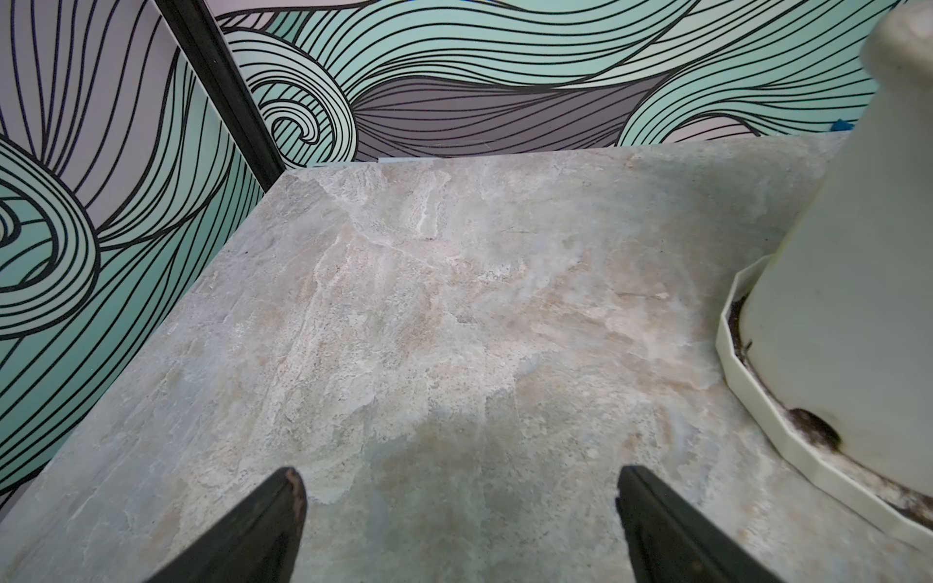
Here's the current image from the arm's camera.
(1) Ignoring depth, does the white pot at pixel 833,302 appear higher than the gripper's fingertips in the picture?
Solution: yes
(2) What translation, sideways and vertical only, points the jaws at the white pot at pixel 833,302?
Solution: 152 millimeters to the right / 26 millimeters up
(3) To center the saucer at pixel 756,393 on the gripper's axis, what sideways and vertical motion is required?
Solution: 149 millimeters to the right / 27 millimeters down
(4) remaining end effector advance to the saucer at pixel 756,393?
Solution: about 63 millimeters
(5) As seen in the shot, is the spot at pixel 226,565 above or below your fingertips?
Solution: below
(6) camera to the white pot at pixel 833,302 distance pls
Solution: about 132 millimeters
